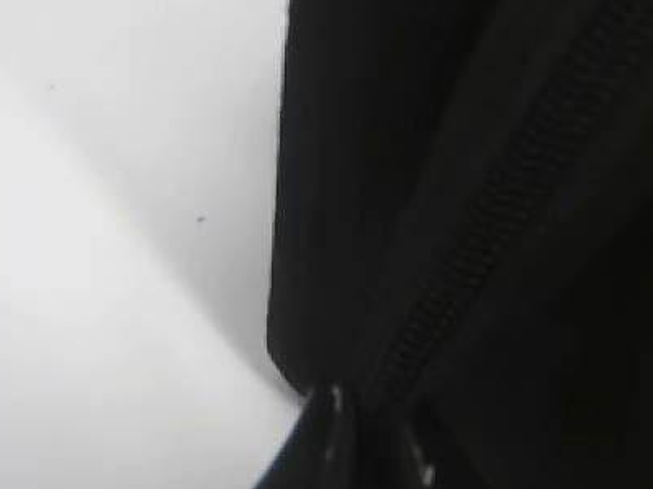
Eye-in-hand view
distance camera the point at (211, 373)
The depth is 191 mm.
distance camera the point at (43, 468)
The depth is 177 mm.
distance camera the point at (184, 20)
The depth is 250 mm.
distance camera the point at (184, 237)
The depth is 209 mm.
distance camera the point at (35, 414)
The depth is 183 mm.
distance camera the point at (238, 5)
The depth is 257 mm.
